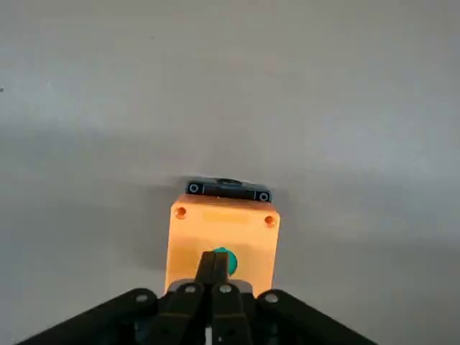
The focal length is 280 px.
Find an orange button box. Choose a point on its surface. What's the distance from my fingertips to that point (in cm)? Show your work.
Where the fingertips would meet: at (216, 266), depth ≈ 15.6 cm
Orange button box: at (195, 233), depth ≈ 17.3 cm
Forward = object depth - fingertip depth = 17.3 - 15.6 = 1.7 cm
Right of the fingertips ≈ -1.4 cm
Down from the fingertips ≈ -1.6 cm
Straight-line distance = √(forward² + right² + down²) = √(1.7² + (-1.4)² + (-1.6)²) = 2.7 cm
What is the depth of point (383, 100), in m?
0.252
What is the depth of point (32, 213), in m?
0.250
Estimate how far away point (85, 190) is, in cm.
25.0
